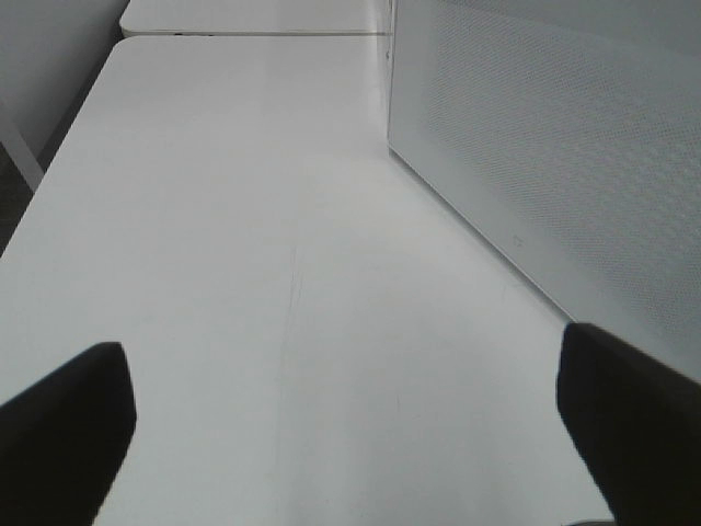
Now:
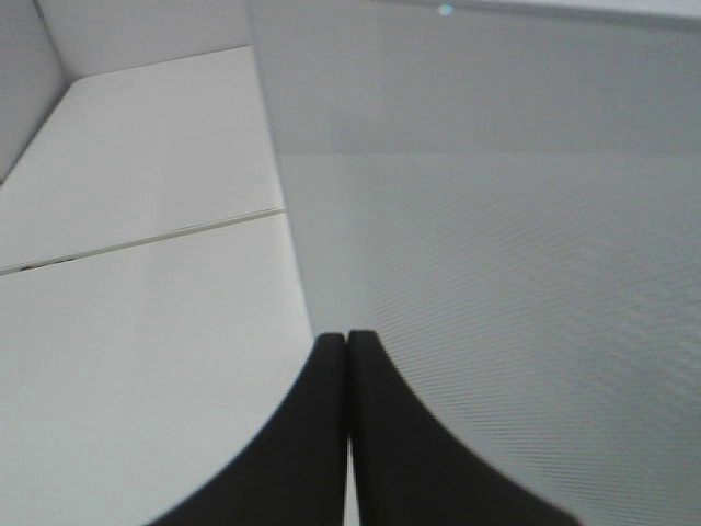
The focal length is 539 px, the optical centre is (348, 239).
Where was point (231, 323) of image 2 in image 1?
[326, 103]
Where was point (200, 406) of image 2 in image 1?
[303, 145]
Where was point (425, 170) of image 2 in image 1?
out of view
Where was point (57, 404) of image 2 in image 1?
[209, 125]
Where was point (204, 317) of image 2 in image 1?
[307, 95]
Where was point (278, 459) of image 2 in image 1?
on the gripper
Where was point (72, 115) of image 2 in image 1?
out of view
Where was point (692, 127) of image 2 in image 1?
out of view
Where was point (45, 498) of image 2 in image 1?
[206, 171]
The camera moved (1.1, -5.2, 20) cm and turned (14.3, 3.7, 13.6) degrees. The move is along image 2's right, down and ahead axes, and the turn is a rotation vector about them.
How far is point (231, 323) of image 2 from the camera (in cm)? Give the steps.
In image 1: (326, 103)
Lens distortion: small
Corrected for the turn = (326, 103) rotated by (-14.3, -3.7, -13.6) degrees = (277, 252)
Disparity in y = 252 - 323 = -71 px
Pixels from centre = 252 - 239 = 13 px
Depth = (focal length · move down - pixels from centre · move ahead) / disparity = (539 · (-5.2) - 13 · 20) / (-71) = (-2802.8 - 260) / (-71) = -3062.8 / (-71) = 43.1 cm
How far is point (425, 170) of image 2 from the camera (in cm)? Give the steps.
In image 1: out of view, so can't triangulate
Depth by eye ≈ 17.8 cm
